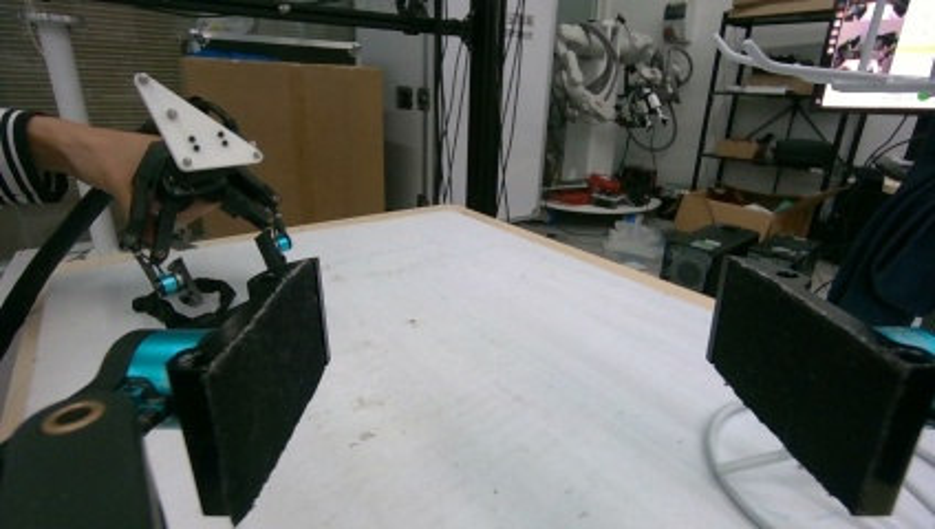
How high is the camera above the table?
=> 7.8 inches
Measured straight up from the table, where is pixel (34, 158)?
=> 5.3 inches
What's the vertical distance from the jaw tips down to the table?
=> 6.0 inches
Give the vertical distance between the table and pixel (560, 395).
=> 0.0 inches
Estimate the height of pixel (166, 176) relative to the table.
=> 5.0 inches
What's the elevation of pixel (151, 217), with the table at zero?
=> 3.7 inches
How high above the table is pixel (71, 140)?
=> 5.9 inches
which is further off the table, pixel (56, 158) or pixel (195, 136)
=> pixel (195, 136)
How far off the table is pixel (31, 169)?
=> 5.0 inches
